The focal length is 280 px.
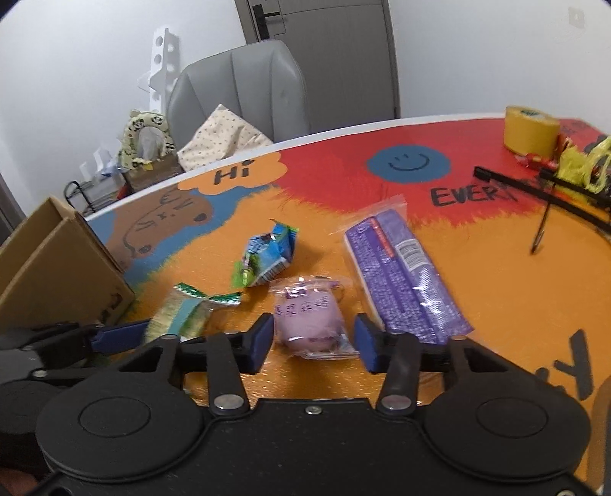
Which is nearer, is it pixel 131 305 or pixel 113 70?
pixel 131 305

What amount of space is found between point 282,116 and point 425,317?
81.9cm

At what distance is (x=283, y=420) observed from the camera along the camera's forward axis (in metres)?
0.05

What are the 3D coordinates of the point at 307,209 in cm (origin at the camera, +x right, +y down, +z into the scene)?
(-0.6, -4.0, 26.5)

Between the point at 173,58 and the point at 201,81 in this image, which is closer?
the point at 201,81

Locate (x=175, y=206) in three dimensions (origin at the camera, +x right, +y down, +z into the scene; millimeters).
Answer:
(-174, -58, 328)

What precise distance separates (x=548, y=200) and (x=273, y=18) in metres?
1.72

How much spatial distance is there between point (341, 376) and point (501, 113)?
509 mm

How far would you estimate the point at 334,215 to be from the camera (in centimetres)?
25.1

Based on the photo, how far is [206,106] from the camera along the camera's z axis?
81.3 cm

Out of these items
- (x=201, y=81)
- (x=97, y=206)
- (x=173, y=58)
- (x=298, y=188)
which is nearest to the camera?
(x=298, y=188)

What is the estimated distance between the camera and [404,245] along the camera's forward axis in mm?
168

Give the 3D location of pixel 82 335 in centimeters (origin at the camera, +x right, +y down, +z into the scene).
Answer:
(-14.7, 5.3, 13.1)

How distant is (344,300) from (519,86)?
3.009ft

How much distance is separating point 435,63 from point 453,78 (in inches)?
6.33

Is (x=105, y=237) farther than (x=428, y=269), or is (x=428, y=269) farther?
(x=105, y=237)

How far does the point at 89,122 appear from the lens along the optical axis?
4.517 ft

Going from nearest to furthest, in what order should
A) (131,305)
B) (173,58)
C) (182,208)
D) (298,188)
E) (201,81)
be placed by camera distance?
(131,305) < (298,188) < (182,208) < (201,81) < (173,58)

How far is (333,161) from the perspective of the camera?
1.067 ft

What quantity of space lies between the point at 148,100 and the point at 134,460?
6.453 feet

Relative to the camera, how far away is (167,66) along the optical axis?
4.182 ft

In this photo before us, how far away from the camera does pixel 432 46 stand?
39.22 inches

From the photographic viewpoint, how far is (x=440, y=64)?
1.00 m
